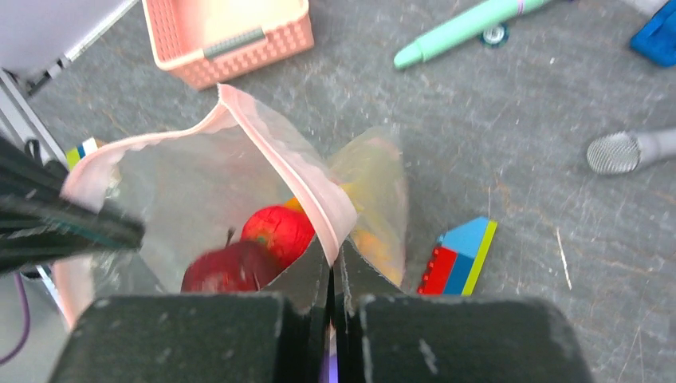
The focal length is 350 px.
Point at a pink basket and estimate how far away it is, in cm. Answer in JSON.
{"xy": [217, 23], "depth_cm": 53.1}
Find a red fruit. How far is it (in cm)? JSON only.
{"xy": [237, 267], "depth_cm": 20.3}
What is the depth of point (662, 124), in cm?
40.8
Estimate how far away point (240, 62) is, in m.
0.478
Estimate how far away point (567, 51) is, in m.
0.443
